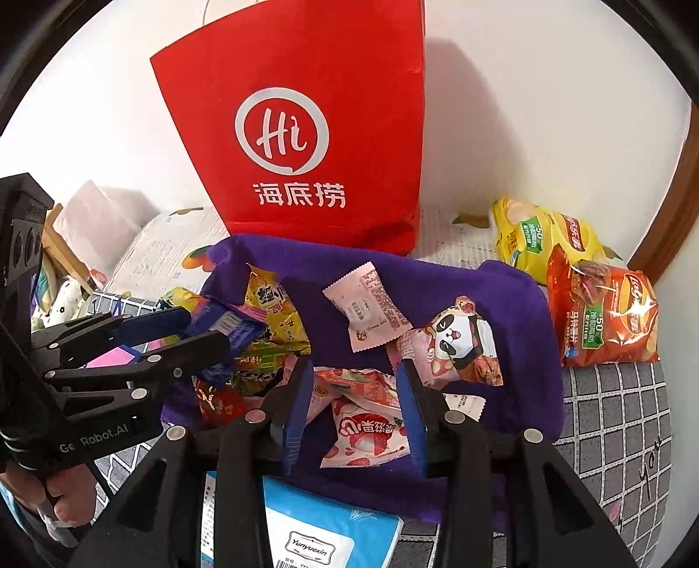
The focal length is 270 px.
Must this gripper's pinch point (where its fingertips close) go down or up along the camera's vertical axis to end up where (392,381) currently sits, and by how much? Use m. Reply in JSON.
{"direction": "down", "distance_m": 0.024}

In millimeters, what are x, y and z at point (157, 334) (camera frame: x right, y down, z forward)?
(-130, 25, 141)

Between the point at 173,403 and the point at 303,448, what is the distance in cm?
12.2

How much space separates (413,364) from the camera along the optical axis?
0.11 metres

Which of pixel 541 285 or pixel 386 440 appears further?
pixel 541 285

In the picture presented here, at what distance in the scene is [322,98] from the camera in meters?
0.15

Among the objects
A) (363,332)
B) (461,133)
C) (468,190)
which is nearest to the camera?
(363,332)

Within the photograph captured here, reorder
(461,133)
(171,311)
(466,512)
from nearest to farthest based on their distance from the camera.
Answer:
1. (466,512)
2. (171,311)
3. (461,133)

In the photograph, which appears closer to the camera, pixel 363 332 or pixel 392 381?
pixel 392 381

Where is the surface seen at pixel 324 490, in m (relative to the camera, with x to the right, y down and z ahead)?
(-0.020, 0.126, 0.142)

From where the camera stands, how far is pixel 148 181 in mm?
373

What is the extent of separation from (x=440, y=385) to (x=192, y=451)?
0.537 feet

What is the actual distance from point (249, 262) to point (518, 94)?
0.37 metres

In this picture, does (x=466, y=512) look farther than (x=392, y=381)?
No

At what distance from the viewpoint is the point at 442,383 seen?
0.591 feet

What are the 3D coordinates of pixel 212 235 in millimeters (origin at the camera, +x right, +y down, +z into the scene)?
(-216, -94, 359)

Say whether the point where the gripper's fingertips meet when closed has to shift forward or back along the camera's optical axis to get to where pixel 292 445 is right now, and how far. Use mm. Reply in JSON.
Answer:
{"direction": "back", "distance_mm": 54}

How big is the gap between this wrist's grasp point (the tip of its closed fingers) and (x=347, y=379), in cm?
6.3

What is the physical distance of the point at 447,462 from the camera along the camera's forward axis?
0.07m

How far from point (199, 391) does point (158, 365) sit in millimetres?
89

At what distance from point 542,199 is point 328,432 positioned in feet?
1.29

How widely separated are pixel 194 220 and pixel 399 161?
368 mm

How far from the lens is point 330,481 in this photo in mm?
154

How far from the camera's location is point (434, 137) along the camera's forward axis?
273 millimetres

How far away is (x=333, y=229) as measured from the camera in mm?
263

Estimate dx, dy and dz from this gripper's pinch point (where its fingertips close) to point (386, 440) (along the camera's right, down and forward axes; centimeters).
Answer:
(2.2, 6.5, 4.1)

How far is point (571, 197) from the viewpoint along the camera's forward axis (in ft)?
0.91
